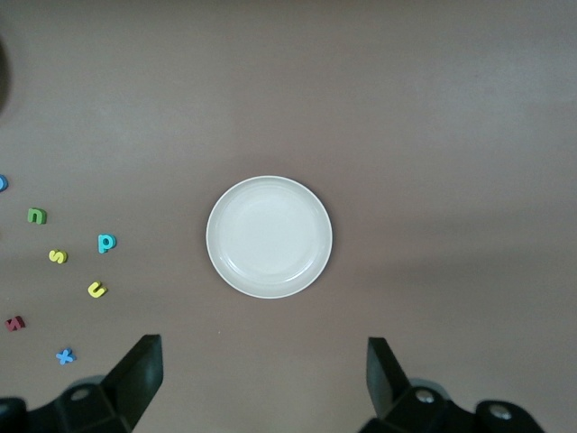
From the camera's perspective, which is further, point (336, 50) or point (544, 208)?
point (544, 208)

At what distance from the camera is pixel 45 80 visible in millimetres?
538

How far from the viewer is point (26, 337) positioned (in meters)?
0.613

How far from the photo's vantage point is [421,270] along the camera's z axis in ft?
1.900

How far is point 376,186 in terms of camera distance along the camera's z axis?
55.7 cm

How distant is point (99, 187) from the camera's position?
0.565 meters

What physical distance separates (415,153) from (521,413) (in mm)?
496

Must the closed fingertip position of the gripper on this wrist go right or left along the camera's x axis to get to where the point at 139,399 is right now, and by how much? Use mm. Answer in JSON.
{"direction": "left", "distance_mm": 45}

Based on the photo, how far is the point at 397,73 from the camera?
0.528 m

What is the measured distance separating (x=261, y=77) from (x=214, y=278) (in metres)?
0.333

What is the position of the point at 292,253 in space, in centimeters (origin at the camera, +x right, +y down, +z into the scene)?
(0.3, 5.9, 57.3)

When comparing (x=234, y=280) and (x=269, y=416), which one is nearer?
(x=234, y=280)

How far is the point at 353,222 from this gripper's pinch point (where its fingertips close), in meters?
0.423

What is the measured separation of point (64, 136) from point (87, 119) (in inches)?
1.91

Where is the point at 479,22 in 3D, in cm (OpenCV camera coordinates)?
(28.0, -29.1, 51.4)

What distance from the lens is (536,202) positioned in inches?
21.93

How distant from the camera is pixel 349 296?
0.589 m

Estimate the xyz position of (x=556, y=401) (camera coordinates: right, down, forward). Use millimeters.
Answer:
(471, 326, 614)

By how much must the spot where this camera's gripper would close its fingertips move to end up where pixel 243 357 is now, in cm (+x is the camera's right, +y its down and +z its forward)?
(-7.2, 18.6, 44.9)

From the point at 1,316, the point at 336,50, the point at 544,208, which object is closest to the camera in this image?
the point at 336,50

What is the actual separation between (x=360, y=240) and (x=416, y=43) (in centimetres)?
31.2

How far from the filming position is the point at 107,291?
1.955 ft

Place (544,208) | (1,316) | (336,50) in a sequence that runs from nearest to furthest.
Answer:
1. (336,50)
2. (544,208)
3. (1,316)

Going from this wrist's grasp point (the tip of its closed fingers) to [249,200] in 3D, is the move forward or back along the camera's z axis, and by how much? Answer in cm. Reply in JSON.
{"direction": "forward", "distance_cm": 39.5}

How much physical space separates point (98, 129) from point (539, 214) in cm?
72.1

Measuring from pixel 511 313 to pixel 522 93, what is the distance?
1.179ft

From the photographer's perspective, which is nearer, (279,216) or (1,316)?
(279,216)
